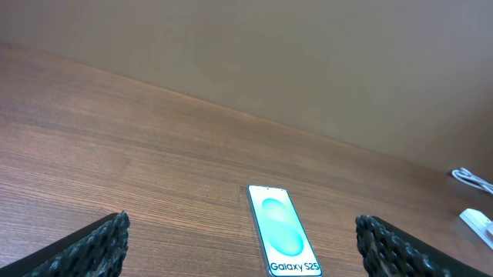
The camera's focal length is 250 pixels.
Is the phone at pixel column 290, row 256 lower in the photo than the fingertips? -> yes
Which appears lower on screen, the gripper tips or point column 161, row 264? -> point column 161, row 264
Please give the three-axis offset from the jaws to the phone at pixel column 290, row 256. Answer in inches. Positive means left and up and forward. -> (-2.1, -7.3, 5.3)
